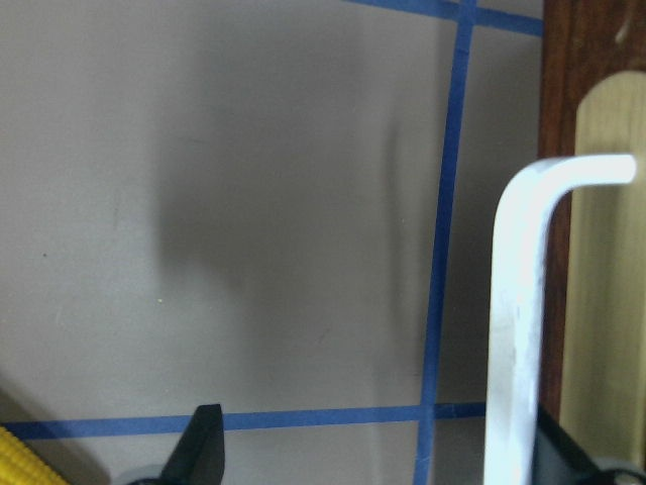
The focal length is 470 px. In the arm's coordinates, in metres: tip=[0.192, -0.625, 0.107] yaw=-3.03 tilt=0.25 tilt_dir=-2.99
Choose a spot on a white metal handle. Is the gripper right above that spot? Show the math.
White metal handle: pixel (515, 303)
Going straight down, the gripper lands at: (301, 326)
Gap right in the image ~ 0.034 m
Gap up in the image ~ 0.042 m
Image right, in the arm's axes = (cos(yaw), sin(yaw)) = (cos(-3.03), sin(-3.03)) = (-0.994, -0.111)
Image up, in the arm's axes = (-sin(yaw), cos(yaw)) = (0.111, -0.994)
Move = gap right * image right + gap up * image up = 0.034 * (-0.994, -0.111) + 0.042 * (0.111, -0.994) = (-0.029, -0.046) m
New position = tip + move = (0.192, -0.625) + (-0.029, -0.046) = (0.163, -0.671) m
Distance to move = sqrt((-0.029)**2 + (-0.046)**2) = 0.054 m
Lined up (within 0.02 m)? 0.054 >= 0.02, so no
